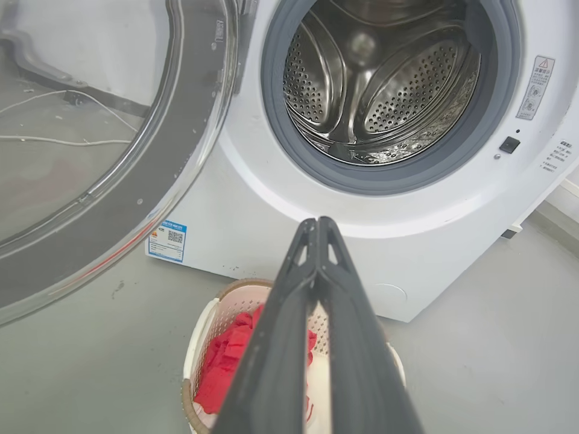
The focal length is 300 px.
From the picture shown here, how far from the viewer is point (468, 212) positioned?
0.466 meters

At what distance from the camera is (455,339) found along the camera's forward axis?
28.75 inches

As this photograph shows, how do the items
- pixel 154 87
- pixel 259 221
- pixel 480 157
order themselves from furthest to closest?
1. pixel 259 221
2. pixel 480 157
3. pixel 154 87

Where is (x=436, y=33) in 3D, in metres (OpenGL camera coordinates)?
(0.337, 0.427, -0.634)

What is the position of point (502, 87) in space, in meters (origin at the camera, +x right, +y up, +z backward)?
(0.282, 0.174, -0.356)

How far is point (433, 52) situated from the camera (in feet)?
2.165

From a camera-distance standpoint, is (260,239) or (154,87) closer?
(154,87)

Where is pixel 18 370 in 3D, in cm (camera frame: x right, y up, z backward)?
(-40.2, -22.9, -47.0)

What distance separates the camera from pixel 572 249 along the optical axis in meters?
1.328

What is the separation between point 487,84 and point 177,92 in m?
0.388

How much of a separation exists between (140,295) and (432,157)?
59.1 cm

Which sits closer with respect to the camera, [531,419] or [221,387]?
[221,387]

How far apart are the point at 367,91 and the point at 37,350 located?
83.2 centimetres

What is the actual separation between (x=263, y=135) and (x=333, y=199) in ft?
0.513

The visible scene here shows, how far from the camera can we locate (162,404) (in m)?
0.481

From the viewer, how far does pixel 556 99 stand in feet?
1.144

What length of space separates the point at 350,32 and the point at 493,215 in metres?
0.517

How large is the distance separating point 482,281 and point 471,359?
1.123 feet

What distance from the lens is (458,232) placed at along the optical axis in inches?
19.40

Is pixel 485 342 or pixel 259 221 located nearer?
pixel 259 221

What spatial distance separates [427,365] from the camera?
653mm

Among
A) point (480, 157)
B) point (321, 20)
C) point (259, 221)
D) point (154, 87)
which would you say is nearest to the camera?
point (154, 87)

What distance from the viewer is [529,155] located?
15.61 inches
